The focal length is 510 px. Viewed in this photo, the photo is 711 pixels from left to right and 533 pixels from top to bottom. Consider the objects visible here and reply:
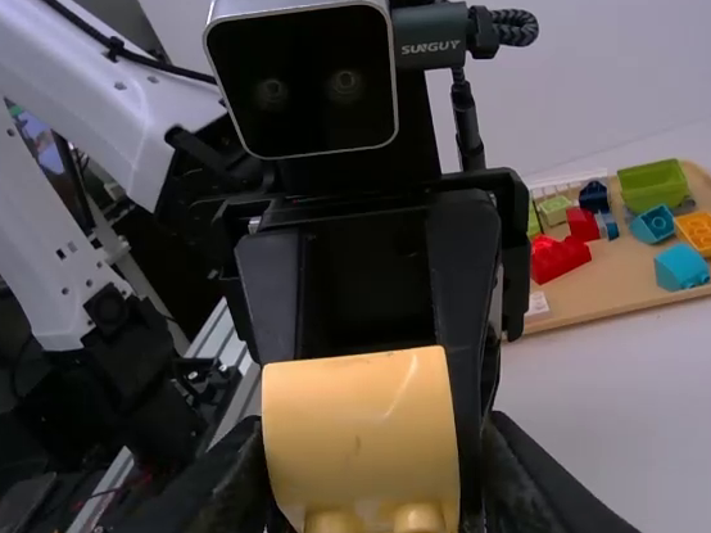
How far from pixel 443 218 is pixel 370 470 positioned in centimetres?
7.5

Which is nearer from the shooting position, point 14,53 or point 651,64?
point 14,53

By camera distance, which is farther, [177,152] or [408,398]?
[177,152]

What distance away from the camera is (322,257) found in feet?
0.50

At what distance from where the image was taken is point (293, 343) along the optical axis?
0.12 m

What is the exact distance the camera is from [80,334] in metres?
0.38

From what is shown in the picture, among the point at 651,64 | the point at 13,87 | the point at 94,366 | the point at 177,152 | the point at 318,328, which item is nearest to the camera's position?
the point at 318,328

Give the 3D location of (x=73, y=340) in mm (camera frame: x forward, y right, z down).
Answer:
(379, -209, 55)

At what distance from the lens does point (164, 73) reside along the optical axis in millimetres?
273

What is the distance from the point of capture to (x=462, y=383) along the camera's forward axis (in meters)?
0.11

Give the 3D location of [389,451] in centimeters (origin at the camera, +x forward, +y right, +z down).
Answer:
(8.7, 0.6, 3.2)

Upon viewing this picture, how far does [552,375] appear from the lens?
0.43 meters

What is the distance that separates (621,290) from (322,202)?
1.368 feet

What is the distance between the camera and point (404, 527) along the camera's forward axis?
0.291 ft

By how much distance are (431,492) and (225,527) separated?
0.118 ft

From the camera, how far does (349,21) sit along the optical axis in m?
0.11

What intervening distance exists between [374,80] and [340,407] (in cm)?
7.8

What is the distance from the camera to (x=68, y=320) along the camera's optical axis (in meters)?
0.37

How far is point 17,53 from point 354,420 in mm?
269

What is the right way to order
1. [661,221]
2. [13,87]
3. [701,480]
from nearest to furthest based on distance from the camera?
1. [13,87]
2. [701,480]
3. [661,221]

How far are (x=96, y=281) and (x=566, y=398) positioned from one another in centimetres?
38.1

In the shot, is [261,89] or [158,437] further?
[158,437]

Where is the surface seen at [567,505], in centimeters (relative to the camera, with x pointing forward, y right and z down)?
(6.0, 2.6, 2.9)
